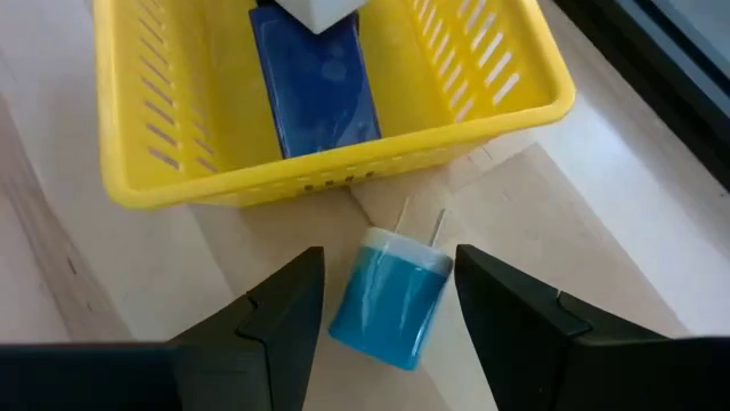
the teal plug block up/down offset (gripper frame) (inches) = down by 0.2
the teal plug block horizontal offset from tool tip (inches) = left by 0.1
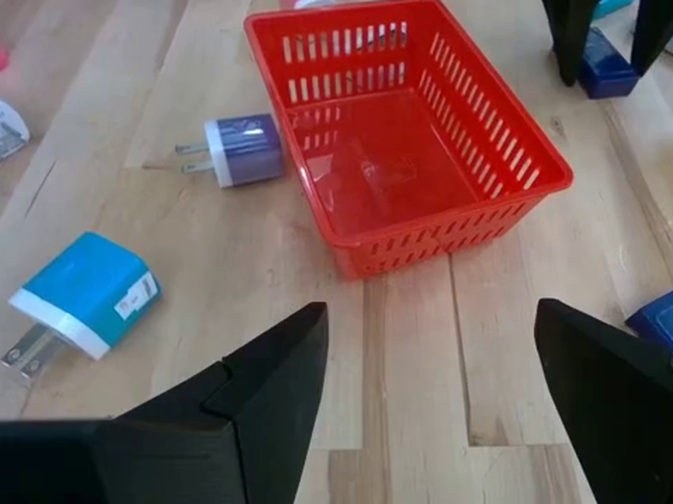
the teal plug horizontal offset from tool tip (inches) = left by 5.2
